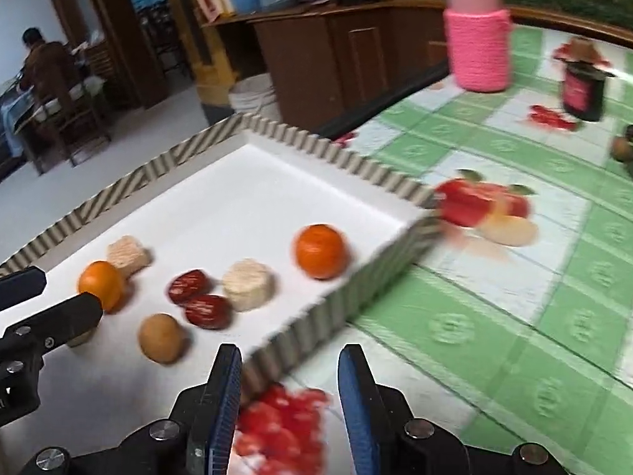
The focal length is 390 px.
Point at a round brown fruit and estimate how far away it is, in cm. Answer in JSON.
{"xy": [160, 337], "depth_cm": 20.1}
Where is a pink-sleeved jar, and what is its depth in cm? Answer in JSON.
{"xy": [476, 26], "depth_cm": 33.3}
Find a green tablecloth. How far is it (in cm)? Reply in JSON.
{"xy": [561, 378], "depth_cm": 15.3}
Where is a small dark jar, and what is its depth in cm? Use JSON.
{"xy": [584, 91], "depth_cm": 28.7}
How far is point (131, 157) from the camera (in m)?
2.497
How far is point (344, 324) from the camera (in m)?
0.213
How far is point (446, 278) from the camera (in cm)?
22.0
